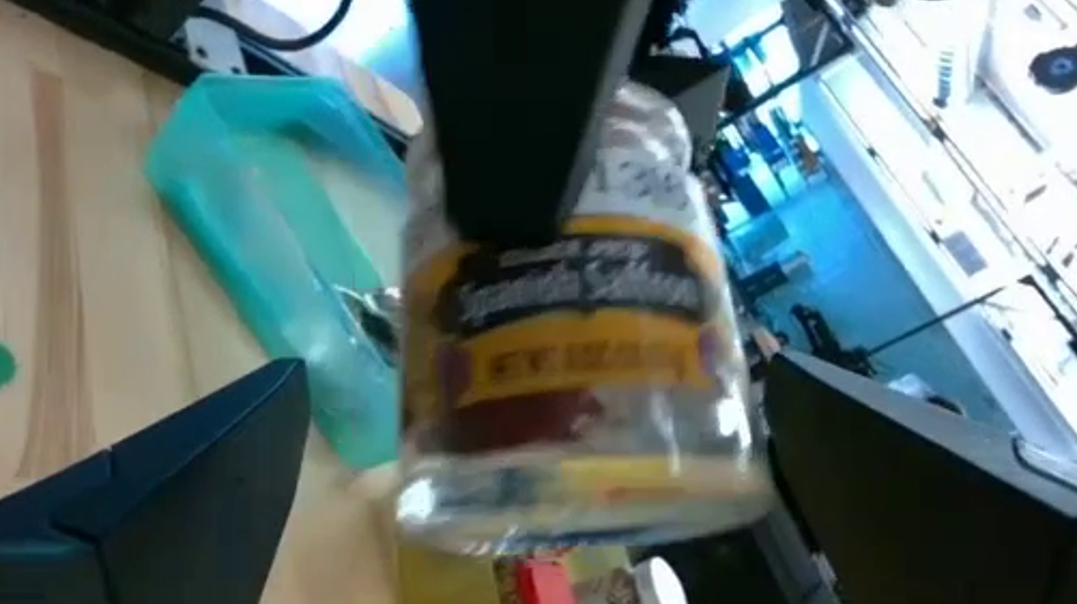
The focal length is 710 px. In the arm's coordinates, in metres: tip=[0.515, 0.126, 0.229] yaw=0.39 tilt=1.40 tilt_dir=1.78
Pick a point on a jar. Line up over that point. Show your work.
Jar: pixel (577, 357)
Spot straight below the gripper: below the picture
Error right in the picture: about -0.023 m
Error up in the picture: about -0.025 m (measured parallel to the ground, though from here the point appears above the landing spot)
Picture right, in the arm's axes = (cos(yaw), sin(yaw)) = (cos(0.39), sin(0.39)) = (0.925, 0.380)
Picture up, in the arm's axes = (-sin(yaw), cos(yaw)) = (-0.380, 0.925)
Move = error right * picture right + error up * picture up = -0.023 * (0.925, 0.380) + (-0.025) * (-0.380, 0.925) = (-0.012, -0.032) m
Target = tip + move = (0.515, 0.126) + (-0.012, -0.032) = (0.503, 0.094) m
Length of the move = sqrt((-0.012)^2 + (-0.032)^2) = 0.034 m
Already lined up (within 0.02 m)? 0.034 >= 0.02, so no
